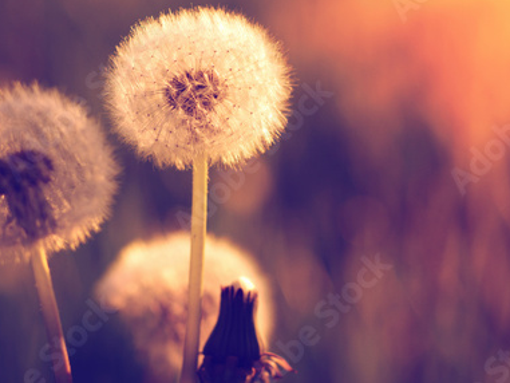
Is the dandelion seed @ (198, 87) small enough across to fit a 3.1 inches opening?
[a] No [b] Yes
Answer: b
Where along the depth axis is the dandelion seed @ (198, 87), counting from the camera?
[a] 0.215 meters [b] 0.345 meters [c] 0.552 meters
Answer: a
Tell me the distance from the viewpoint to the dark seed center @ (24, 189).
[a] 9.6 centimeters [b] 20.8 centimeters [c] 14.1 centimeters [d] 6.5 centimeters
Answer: b
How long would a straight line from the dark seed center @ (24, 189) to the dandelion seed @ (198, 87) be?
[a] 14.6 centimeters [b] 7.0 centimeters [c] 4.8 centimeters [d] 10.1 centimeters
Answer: c
